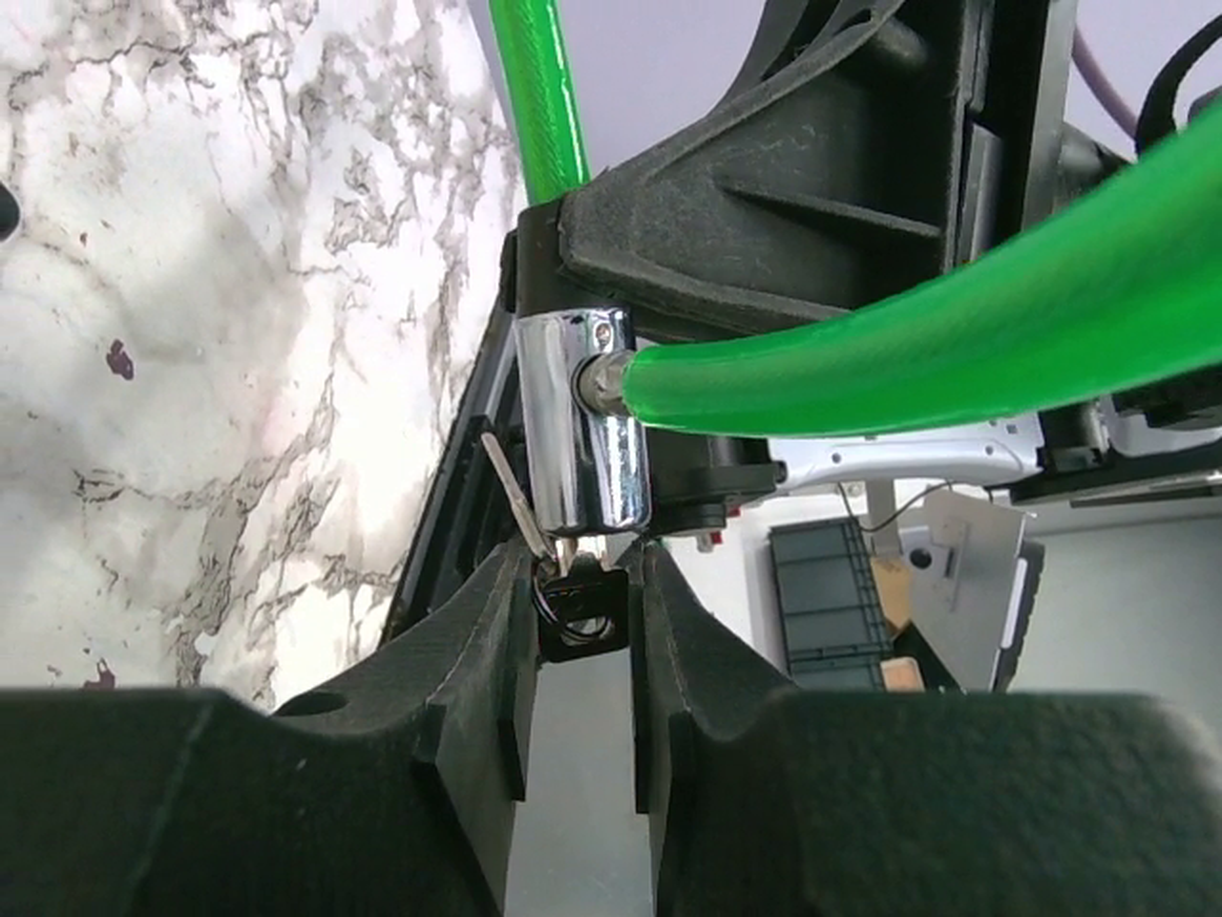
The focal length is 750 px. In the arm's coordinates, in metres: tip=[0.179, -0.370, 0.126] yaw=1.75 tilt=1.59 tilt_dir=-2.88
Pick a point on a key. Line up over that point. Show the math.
Key: at (579, 602)
Where the gripper would land: (109, 643)
Error right in the picture ≈ -0.004 m
Error up in the picture ≈ -0.011 m (measured in the arm's xy plane; from this camera angle, the point appears above the landing spot)
Picture right, in the arm's axes = (cos(yaw), sin(yaw)) = (cos(1.75), sin(1.75)) = (-0.178, 0.984)
Picture up, in the arm's axes = (-sin(yaw), cos(yaw)) = (-0.984, -0.178)
Move = error right × picture right + error up × picture up = -0.004 × (-0.178, 0.984) + (-0.011) × (-0.984, -0.178) = (0.012, -0.002) m
New position = tip + move = (0.179, -0.370) + (0.012, -0.002) = (0.191, -0.372) m
Length of the move = √(0.012² + (-0.002)²) = 0.012 m
Lined up to begin with (within 0.02 m)? 0.012 < 0.02, so yes
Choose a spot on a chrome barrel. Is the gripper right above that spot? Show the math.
Chrome barrel: at (583, 440)
Where the gripper would land: (109, 643)
Error right in the picture ≈ -0.030 m (measured in the arm's xy plane; from this camera angle, the point appears right of the landing spot)
Error up in the picture ≈ 0.003 m
Picture right, in the arm's axes = (cos(yaw), sin(yaw)) = (cos(1.75), sin(1.75)) = (-0.178, 0.984)
Picture up, in the arm's axes = (-sin(yaw), cos(yaw)) = (-0.984, -0.178)
Move = error right × picture right + error up × picture up = -0.030 × (-0.178, 0.984) + 0.003 × (-0.984, -0.178) = (0.002, -0.030) m
New position = tip + move = (0.179, -0.370) + (0.002, -0.030) = (0.181, -0.400) m
Length of the move = √(0.002² + (-0.030)²) = 0.030 m
Lined up (within 0.02 m)? 0.030 ≥ 0.02, so no
